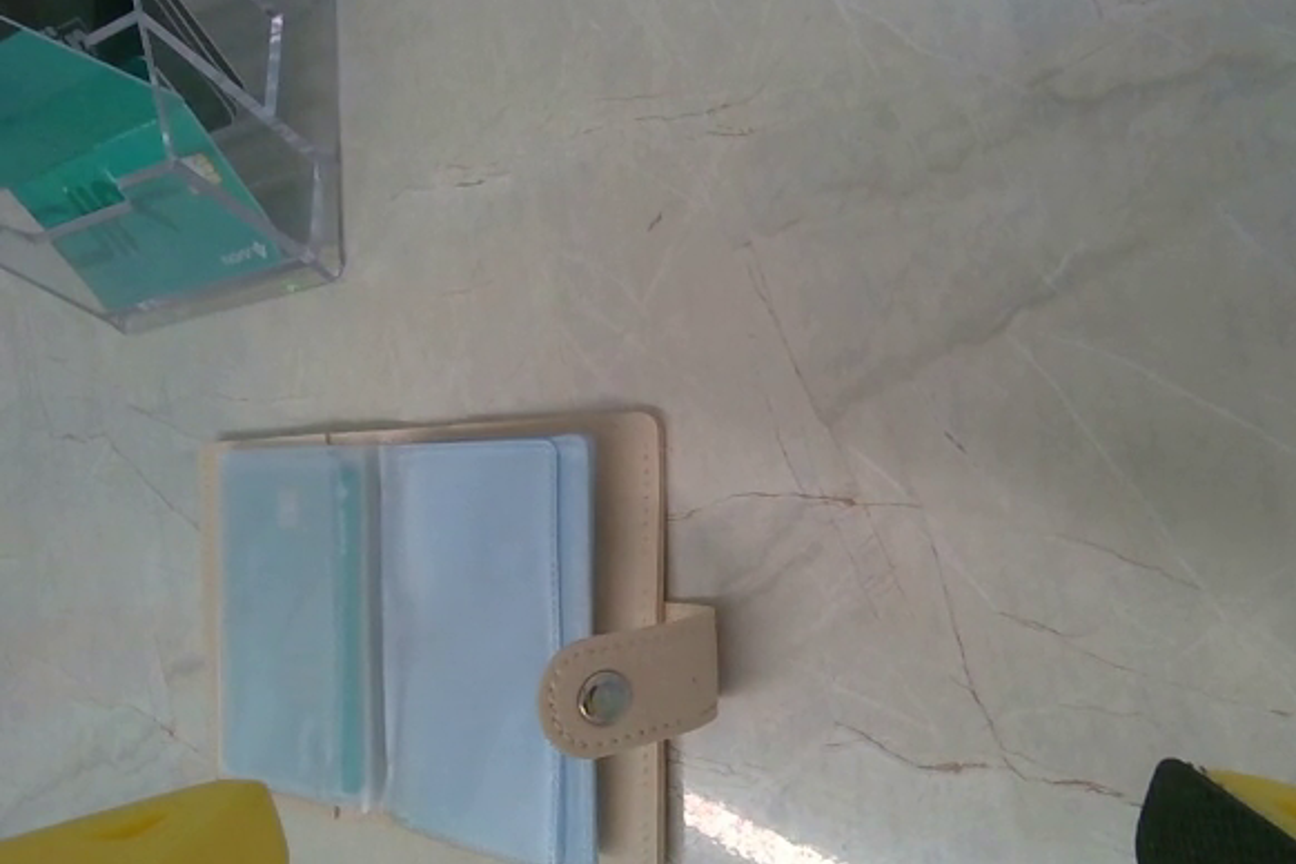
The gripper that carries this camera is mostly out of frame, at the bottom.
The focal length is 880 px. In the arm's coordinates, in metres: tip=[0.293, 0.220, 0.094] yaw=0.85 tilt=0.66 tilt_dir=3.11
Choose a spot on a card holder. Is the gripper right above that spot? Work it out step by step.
Card holder: pixel (629, 555)
Going straight down, the gripper lands at: (908, 689)
Error right in the picture: about -0.060 m
Error up in the picture: about 0.026 m
Picture right, in the arm's axes = (cos(yaw), sin(yaw)) = (cos(0.85), sin(0.85)) = (0.660, 0.751)
Picture up, in the arm's axes = (-sin(yaw), cos(yaw)) = (-0.751, 0.660)
Move = error right * picture right + error up * picture up = -0.060 * (0.660, 0.751) + 0.026 * (-0.751, 0.660) = (-0.059, -0.028) m
New position = tip + move = (0.293, 0.220) + (-0.059, -0.028) = (0.234, 0.192) m
Distance to move = sqrt((-0.059)^2 + (-0.028)^2) = 0.065 m
Lined up (within 0.02 m)? 0.065 >= 0.02, so no
